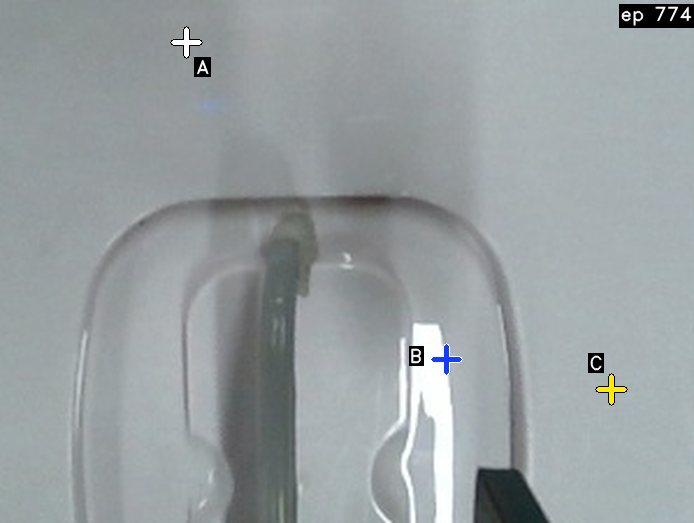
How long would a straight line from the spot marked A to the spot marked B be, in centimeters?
8.8 centimeters
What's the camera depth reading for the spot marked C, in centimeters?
20.5 centimeters
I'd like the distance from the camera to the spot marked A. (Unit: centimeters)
17.8 centimeters
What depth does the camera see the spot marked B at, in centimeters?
20.1 centimeters
